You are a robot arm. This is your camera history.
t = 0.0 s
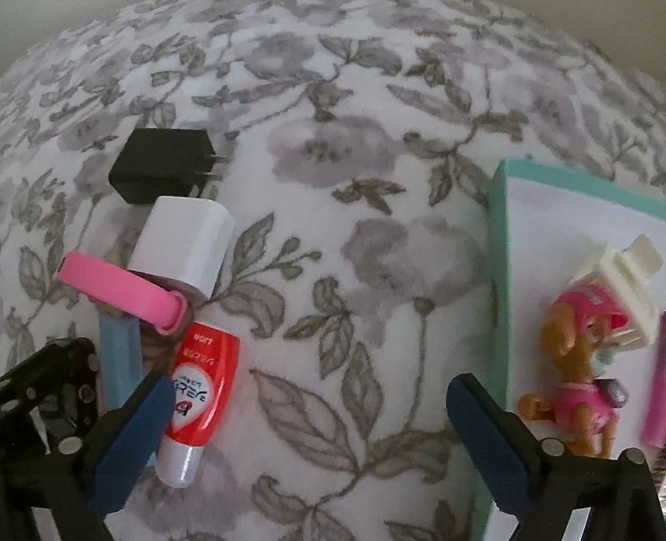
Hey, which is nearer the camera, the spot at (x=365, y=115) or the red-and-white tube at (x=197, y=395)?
red-and-white tube at (x=197, y=395)
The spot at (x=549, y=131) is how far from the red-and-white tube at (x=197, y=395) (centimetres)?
25.9
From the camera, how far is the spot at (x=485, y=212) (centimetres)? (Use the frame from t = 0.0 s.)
16.7
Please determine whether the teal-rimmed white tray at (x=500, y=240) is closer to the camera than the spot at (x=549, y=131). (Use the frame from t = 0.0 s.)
yes
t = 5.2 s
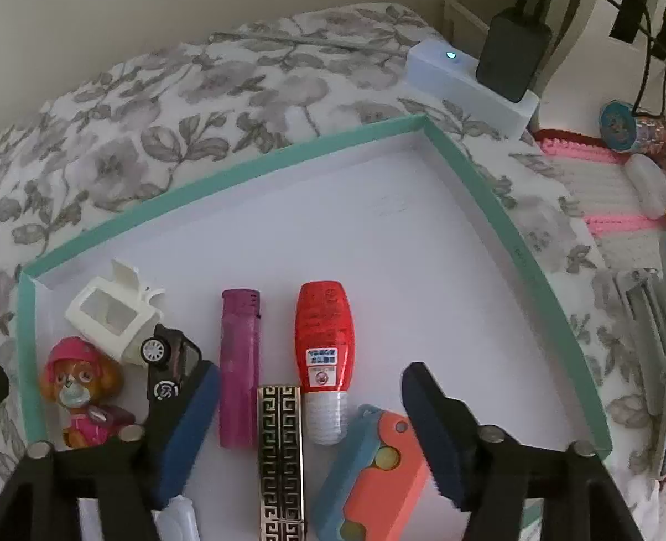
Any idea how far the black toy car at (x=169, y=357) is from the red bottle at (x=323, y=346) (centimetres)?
6.9
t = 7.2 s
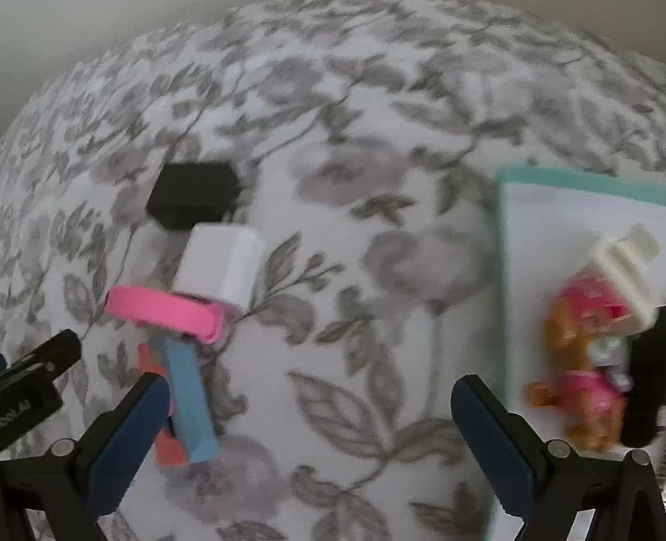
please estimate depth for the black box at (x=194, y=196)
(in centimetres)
18.9
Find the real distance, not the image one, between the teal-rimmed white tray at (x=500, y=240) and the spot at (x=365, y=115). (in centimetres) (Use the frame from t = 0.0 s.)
11.3
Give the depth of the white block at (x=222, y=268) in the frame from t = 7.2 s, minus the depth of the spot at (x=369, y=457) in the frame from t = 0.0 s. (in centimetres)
3.9
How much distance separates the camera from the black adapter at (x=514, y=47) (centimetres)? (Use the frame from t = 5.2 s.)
17.5
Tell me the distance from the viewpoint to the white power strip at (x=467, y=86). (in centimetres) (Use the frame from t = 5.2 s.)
22.9
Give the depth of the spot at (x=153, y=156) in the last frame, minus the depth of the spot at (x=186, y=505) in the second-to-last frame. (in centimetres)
12.2
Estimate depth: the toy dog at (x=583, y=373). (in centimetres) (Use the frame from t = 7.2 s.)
11.6
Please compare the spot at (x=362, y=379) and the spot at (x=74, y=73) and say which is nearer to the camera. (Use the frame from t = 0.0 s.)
spot at (x=362, y=379)
